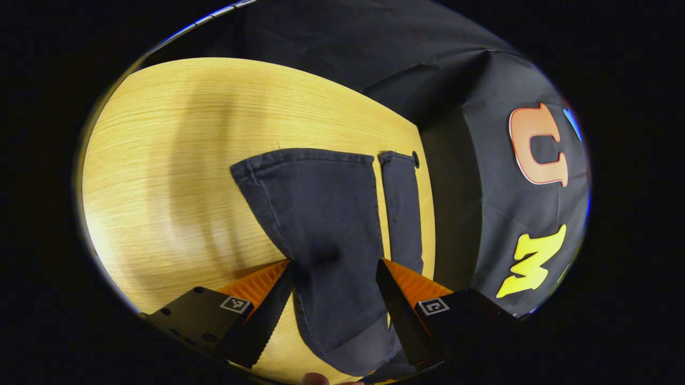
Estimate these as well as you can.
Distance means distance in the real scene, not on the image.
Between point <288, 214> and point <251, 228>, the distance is 38 millimeters.
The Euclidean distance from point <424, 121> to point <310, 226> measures 589 millimeters.
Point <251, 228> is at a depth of 125 millimeters.
